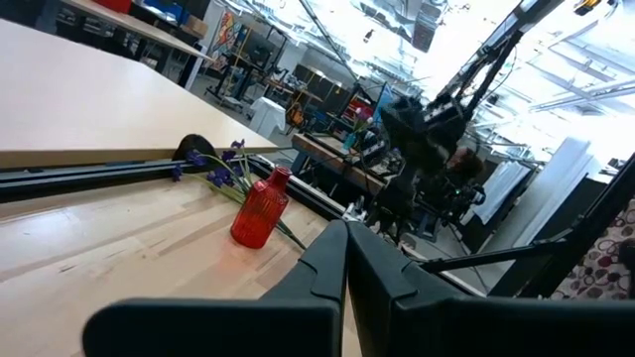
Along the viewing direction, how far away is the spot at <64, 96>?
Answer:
The camera is 64.1 centimetres from the spot at <64, 96>.
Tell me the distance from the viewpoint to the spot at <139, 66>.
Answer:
About 126.8 centimetres.
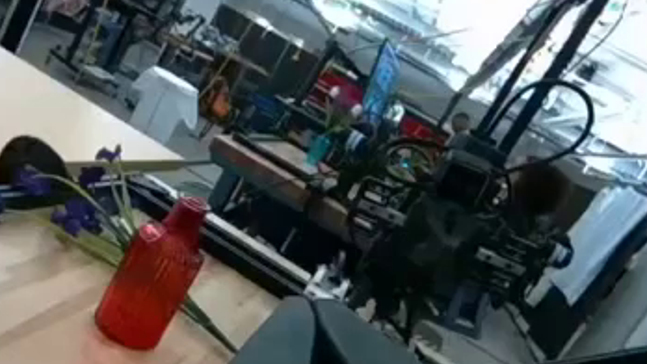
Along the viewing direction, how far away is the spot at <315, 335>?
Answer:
The camera is 8.8 centimetres from the spot at <315, 335>.
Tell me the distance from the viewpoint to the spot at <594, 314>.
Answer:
About 491.6 centimetres.
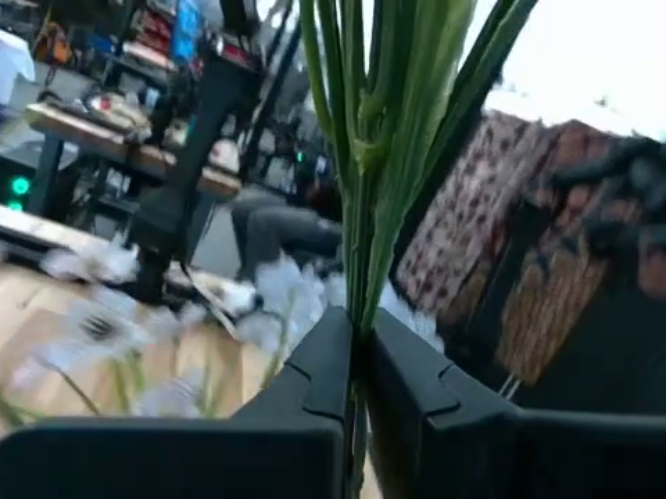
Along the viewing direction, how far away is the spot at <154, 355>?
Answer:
The camera is 61.5 centimetres from the spot at <154, 355>.
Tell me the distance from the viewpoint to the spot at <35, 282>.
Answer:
About 64.4 centimetres.
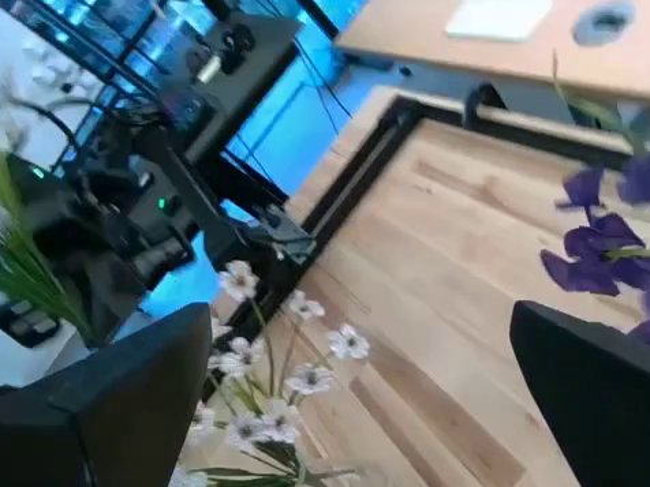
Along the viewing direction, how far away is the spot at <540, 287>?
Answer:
The camera is 50.1 centimetres from the spot at <540, 287>.
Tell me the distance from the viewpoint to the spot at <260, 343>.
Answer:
About 76.6 centimetres.
